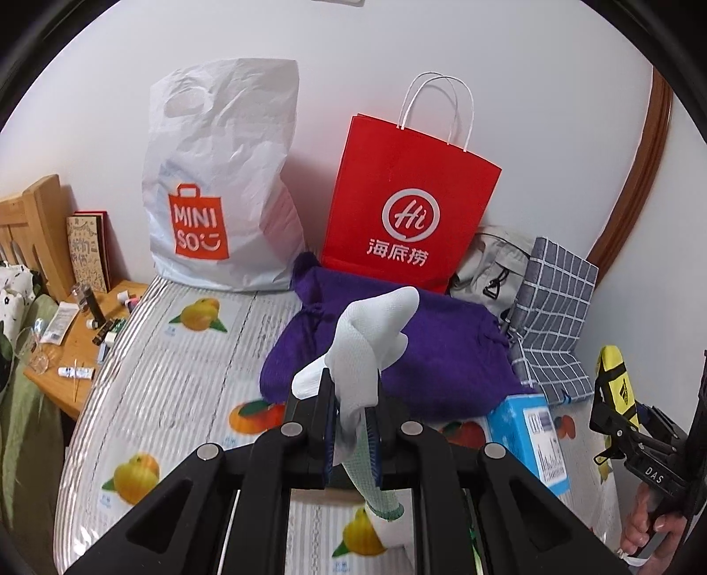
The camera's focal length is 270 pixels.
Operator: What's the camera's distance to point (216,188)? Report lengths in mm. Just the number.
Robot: 248
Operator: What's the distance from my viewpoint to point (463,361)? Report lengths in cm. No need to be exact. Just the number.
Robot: 40
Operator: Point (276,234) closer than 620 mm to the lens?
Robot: Yes
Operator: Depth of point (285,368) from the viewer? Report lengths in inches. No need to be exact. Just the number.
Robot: 11
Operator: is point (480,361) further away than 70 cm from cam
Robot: No
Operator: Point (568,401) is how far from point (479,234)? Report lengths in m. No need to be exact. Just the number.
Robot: 0.36
